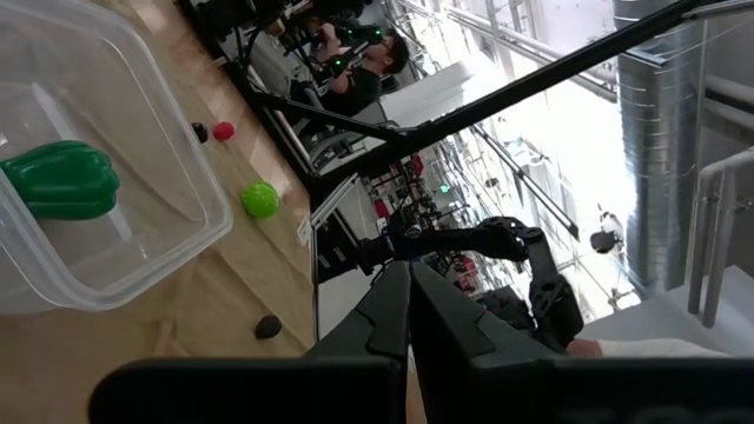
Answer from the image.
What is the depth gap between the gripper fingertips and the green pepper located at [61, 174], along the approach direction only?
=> Approx. 0.104 meters.
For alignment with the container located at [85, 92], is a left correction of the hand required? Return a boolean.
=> True
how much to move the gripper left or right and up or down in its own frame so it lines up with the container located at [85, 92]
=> Left by 0.239 meters and up by 0.045 meters.
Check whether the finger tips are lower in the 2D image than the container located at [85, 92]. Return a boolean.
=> True.
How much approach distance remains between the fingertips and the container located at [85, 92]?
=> Approx. 0.211 meters.
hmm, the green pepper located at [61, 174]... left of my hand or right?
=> Left.
